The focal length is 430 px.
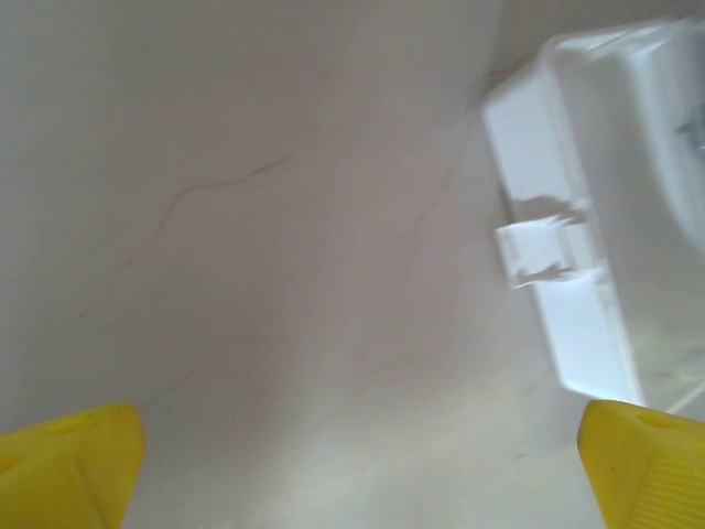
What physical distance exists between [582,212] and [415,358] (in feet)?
0.47

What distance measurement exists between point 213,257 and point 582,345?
0.858 feet

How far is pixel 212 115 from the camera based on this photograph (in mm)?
258

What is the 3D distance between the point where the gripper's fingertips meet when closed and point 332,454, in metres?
0.20

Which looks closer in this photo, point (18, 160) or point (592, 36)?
point (18, 160)

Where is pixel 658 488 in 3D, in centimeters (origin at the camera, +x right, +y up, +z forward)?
(5.0, -3.7, 7.1)

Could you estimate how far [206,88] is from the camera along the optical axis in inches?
10.15

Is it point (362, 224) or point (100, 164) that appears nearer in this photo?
point (100, 164)

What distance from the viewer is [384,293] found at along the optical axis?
29.5 centimetres

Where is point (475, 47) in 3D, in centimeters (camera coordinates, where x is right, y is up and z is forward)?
(9.5, 16.7, 33.3)

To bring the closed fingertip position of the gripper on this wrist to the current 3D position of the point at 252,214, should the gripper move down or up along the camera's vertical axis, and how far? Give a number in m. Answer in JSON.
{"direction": "up", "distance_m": 0.065}

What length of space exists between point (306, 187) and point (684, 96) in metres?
0.30

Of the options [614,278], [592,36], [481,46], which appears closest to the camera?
[592,36]

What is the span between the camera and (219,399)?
0.25 m

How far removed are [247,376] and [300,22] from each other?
228mm

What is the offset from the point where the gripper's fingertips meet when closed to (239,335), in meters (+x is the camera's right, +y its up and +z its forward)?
(-0.069, -0.008, 0.165)

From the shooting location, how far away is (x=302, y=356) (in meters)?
0.27

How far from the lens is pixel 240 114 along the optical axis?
26.5cm

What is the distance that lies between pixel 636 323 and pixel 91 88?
44.8 centimetres

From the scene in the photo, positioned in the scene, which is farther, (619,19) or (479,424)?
(619,19)

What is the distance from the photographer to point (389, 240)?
29.9 cm

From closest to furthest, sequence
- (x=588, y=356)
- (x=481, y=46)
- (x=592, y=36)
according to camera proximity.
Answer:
(x=592, y=36), (x=588, y=356), (x=481, y=46)

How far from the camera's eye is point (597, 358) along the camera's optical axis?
11.86 inches

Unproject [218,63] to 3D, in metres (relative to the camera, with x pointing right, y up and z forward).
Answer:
(-0.082, 0.122, 0.261)

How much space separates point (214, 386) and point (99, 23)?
0.21 meters

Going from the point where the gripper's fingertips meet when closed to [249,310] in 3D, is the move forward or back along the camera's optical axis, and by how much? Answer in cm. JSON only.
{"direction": "forward", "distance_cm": 16.8}

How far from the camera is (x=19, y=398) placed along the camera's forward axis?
0.22 meters
